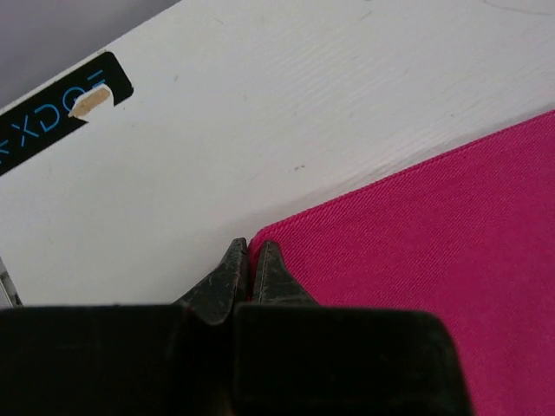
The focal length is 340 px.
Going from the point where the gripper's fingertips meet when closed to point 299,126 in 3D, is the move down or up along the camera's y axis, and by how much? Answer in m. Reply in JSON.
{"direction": "up", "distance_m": 0.063}

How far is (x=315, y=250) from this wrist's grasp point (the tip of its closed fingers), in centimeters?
2.7

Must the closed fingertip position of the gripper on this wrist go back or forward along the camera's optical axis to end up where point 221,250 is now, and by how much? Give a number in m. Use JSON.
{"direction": "forward", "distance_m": 0.031}

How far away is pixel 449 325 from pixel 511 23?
0.540 feet

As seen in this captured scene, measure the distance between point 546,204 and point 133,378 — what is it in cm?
19.1

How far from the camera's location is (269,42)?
19.3cm

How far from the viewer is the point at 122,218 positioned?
0.187 metres

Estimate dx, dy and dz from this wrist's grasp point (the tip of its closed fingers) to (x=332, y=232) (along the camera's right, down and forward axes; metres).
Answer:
(0.034, -0.007, 0.009)

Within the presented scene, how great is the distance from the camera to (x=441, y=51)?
0.606 ft

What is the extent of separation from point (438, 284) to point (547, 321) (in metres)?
0.051

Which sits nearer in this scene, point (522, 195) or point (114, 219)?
point (522, 195)

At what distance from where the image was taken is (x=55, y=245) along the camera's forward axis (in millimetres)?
189

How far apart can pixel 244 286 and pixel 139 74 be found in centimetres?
16.0

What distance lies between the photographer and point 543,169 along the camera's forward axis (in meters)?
0.160

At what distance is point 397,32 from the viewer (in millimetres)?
188

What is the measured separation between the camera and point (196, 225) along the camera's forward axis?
7.21 inches

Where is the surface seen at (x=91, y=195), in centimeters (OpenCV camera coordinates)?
(-10.1, -0.9, 19.0)

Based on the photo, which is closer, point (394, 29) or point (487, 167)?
point (487, 167)

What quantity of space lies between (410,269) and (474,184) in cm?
5.2

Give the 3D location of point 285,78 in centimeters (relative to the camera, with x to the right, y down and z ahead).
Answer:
(0.8, -7.4, 19.0)

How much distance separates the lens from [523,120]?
0.176m

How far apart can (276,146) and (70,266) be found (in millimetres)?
131

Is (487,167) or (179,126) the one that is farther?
(179,126)

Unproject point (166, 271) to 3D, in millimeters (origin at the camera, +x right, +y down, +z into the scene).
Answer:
(-55, 32, 181)

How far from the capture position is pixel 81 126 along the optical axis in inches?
7.72
